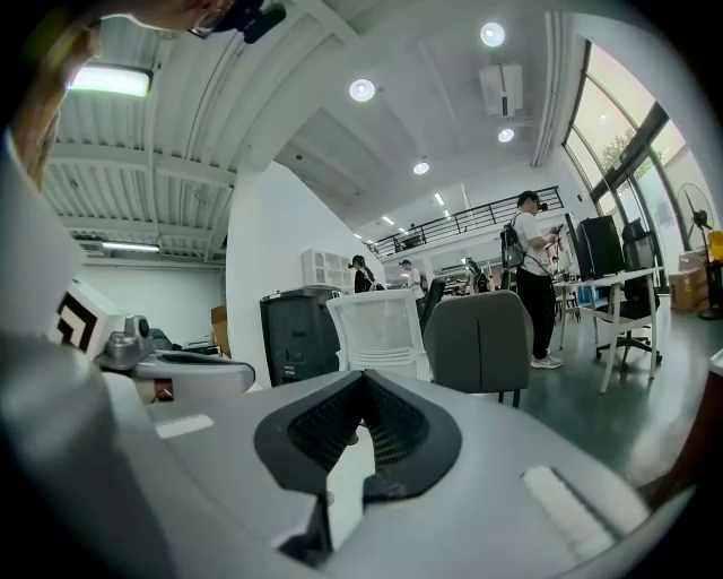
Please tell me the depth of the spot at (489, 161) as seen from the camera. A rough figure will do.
about 135 inches
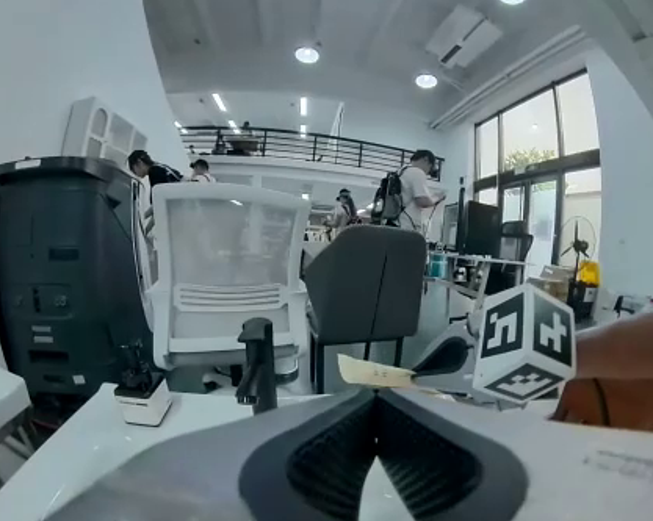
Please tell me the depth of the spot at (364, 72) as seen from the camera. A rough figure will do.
about 169 inches
